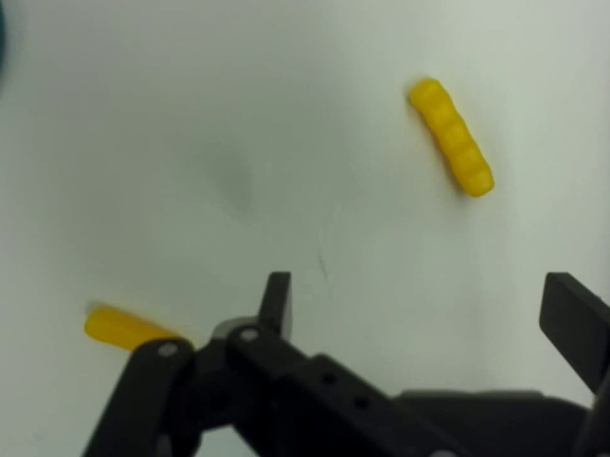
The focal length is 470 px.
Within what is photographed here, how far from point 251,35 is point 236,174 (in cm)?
5.6

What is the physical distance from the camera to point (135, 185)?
0.21m

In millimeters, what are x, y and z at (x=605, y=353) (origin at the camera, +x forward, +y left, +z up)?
(122, -81, -34)

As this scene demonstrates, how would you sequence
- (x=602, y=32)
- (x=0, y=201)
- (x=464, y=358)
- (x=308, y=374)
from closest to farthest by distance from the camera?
(x=308, y=374) → (x=602, y=32) → (x=0, y=201) → (x=464, y=358)

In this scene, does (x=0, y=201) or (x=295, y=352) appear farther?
(x=0, y=201)

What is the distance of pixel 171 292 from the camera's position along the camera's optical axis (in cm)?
22.6

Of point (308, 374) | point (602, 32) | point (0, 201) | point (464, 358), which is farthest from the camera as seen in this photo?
point (464, 358)

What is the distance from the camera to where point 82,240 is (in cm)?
21.7

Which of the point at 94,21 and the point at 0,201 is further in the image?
the point at 0,201

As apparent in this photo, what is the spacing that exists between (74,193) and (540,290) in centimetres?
21.6

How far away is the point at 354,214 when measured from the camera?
0.21 metres

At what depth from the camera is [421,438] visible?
0.07m

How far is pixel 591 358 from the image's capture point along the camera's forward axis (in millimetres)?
128

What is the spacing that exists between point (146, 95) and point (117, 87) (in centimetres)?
1.2

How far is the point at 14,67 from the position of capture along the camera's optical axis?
18.9 centimetres

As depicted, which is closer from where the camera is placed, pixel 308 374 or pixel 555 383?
pixel 308 374

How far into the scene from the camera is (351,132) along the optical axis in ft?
0.63

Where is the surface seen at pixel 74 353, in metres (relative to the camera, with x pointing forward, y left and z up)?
(0.243, 0.117, -0.064)

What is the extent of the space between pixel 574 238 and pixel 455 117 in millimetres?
82

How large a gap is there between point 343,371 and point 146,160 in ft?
0.47

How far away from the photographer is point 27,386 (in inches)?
10.01

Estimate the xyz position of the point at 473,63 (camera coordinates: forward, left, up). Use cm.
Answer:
(17.9, -6.6, 6.5)

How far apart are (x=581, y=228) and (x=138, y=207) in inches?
7.77
